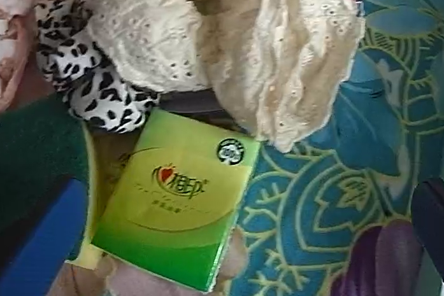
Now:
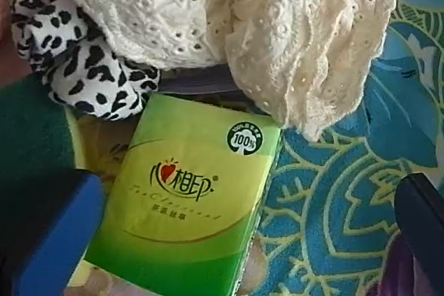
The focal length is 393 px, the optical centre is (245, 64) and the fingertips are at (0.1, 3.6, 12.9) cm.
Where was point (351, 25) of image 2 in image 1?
[324, 52]
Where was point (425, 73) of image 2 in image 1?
[392, 93]
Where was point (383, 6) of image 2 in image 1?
[352, 36]
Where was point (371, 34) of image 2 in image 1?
[340, 61]
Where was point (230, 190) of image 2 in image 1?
[218, 191]
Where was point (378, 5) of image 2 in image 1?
[347, 35]
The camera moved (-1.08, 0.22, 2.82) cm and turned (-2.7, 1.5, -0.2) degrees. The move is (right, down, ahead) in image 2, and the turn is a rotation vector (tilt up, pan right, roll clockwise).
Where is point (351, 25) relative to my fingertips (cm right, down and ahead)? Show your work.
Match in image 1: (324, 52)
Lens distortion: small
Corrected for the turn = (324, 52) rotated by (2.7, -1.5, 0.2) degrees = (314, 34)
Disparity in x = 314 - 351 = -37 px
Pixels from centre = 314 - 245 = 69 px
Depth = (focal length × move right - pixels from centre × move ahead) / disparity = (393 × (-1.08) - 69 × 2.82) / (-37) = (-424.44 - 194.58) / (-37) = -619.02 / (-37) = 16.7 cm
Right of the camera = (x - centre x) × depth / focal length = (351 - 245) × 16.7 / 393 = 4.5 cm
Down from the camera = (y - centre y) × depth / focal length = (25 - 64) × 16.7 / 393 = -1.7 cm
From the fingertips = (right, down, depth) - fingertips = (4.5, -1.7, 16.7) - (0.1, 3.6, 12.9) = (4.4, -5.3, 3.8) cm
Between the fingers? no
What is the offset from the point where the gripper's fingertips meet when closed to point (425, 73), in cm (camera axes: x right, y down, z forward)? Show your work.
Match in image 1: (392, 93)
Lens distortion: too large to triangulate
Estimated depth ≈ 16.1 cm
Right of the camera ≈ 7.9 cm
Down from the camera ≈ 0.4 cm
From the fingertips = (right, down, depth) - fingertips = (7.9, 0.4, 16.1) - (0.1, 3.6, 12.9) = (7.8, -3.2, 3.2) cm
Between the fingers? no
